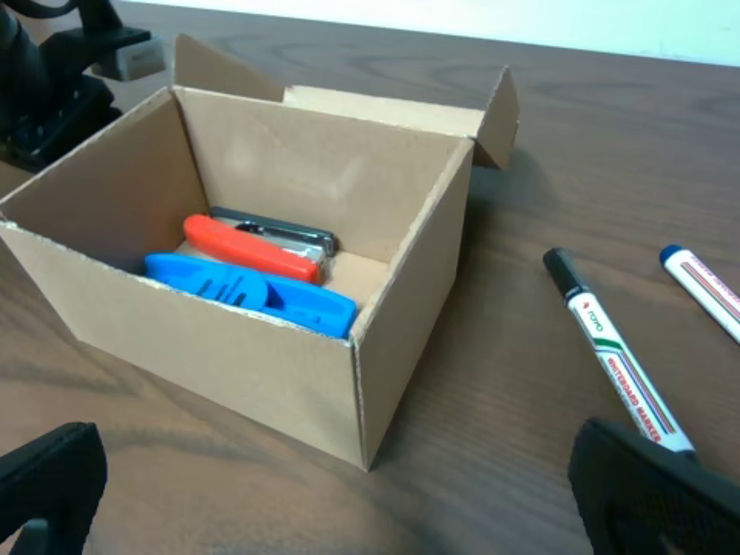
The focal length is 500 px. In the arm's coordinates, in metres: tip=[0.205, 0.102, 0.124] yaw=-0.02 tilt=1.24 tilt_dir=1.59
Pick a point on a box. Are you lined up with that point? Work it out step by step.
Box: pixel (344, 162)
Spot straight below the gripper: below the image
Offset right in the image ~ -0.001 m
Offset up in the image ~ 0.202 m
Image right, in the arm's axes = (cos(yaw), sin(yaw)) = (cos(-0.02), sin(-0.02)) = (1.000, -0.020)
Image up, in the arm's axes = (-sin(yaw), cos(yaw)) = (0.020, 1.000)
Move = offset right * image right + offset up * image up = -0.001 * (1.000, -0.020) + 0.202 * (0.020, 1.000) = (0.003, 0.202) m
New position = tip + move = (0.205, 0.102) + (0.003, 0.202) = (0.208, 0.304) m
Distance to move = sqrt(0.003**2 + 0.202**2) = 0.202 m
Lined up (within 0.02 m)? 0.202 >= 0.02, so no
